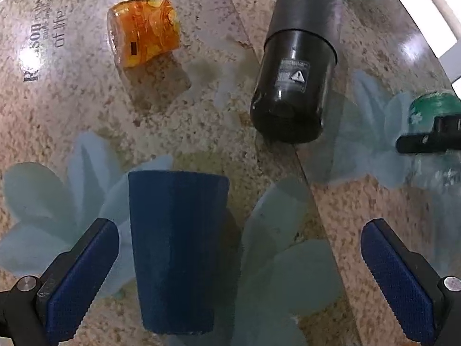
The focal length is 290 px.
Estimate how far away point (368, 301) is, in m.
0.24
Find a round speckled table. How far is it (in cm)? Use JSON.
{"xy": [70, 88], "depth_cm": 25.1}
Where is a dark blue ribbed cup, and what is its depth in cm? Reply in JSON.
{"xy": [175, 250], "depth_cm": 16.8}
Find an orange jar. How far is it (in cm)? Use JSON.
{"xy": [144, 32], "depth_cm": 22.7}
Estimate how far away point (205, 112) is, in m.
0.27
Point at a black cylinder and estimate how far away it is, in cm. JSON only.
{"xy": [298, 65], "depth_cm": 22.9}
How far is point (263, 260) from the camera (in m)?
0.24
